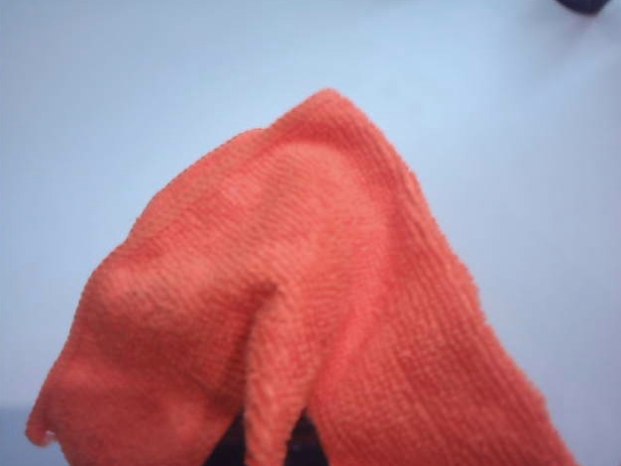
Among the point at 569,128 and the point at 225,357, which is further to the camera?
the point at 569,128

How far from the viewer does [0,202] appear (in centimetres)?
26.8

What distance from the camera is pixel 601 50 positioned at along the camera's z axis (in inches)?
18.43

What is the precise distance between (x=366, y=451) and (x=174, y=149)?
0.828ft

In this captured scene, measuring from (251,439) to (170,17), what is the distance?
0.364 metres

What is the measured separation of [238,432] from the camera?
8.3 cm

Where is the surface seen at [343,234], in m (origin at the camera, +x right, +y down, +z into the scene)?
(0.008, 0.000, 0.115)

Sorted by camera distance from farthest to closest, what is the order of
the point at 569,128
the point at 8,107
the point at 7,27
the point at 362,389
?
1. the point at 569,128
2. the point at 7,27
3. the point at 8,107
4. the point at 362,389

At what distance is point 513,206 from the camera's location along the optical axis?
1.144 feet

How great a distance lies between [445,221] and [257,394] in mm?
263

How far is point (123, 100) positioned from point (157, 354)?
0.829ft

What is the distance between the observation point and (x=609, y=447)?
0.278 metres

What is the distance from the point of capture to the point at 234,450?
78mm

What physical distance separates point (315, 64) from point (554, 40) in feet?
0.872

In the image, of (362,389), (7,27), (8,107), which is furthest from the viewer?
(7,27)

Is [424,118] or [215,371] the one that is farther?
[424,118]

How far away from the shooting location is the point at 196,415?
11.4 cm

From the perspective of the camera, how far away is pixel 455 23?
43.5 centimetres

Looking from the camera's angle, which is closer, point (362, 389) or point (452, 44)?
point (362, 389)

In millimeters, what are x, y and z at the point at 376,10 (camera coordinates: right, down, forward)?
(62, -207, 419)

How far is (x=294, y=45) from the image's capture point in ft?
1.236

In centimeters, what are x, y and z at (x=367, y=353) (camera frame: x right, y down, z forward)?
(1.4, 3.0, 11.2)

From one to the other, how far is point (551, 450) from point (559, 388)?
23.2cm
